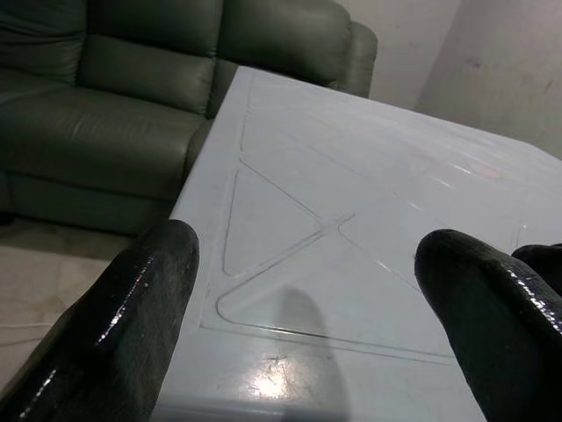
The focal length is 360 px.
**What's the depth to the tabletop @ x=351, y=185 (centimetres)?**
Approximately 31.6 centimetres.

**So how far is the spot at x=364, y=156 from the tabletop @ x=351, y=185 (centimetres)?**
Approximately 10.5 centimetres.

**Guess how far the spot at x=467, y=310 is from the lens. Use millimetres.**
Approximately 80 millimetres.

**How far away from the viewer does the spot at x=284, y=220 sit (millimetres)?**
Approximately 230 millimetres.

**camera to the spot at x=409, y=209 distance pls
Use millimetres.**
Approximately 305 millimetres.

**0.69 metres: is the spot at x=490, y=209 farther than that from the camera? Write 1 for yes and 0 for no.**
0

